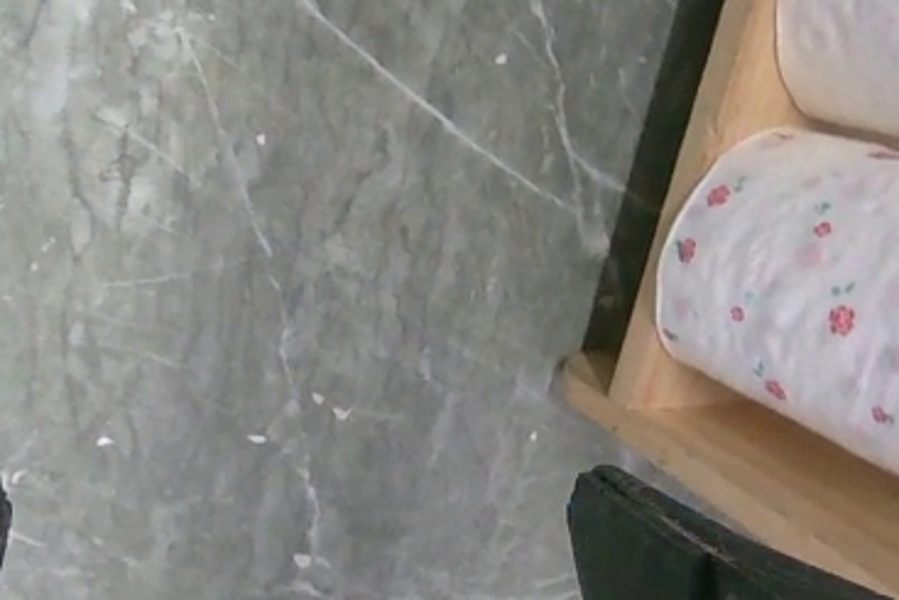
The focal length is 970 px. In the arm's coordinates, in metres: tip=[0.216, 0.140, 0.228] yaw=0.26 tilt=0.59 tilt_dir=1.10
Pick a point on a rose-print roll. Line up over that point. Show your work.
Rose-print roll: pixel (890, 297)
Spot straight below the gripper: (50, 153)
Gap right in the image ≈ 0.231 m
Gap up in the image ≈ -0.033 m
Image right, in the arm's axes = (cos(yaw), sin(yaw)) = (cos(0.26), sin(0.26)) = (0.966, 0.257)
Image up, in the arm's axes = (-sin(yaw), cos(yaw)) = (-0.257, 0.966)
Move = gap right × image right + gap up × image up = 0.231 × (0.966, 0.257) + (-0.033) × (-0.257, 0.966) = (0.232, 0.027) m
Target = tip + move = (0.216, 0.140) + (0.232, 0.027) = (0.448, 0.167) m
Length of the move = √(0.232² + 0.027²) = 0.234 m
Lined up before moving (within 0.02 m)? 0.234 ≥ 0.02, so no
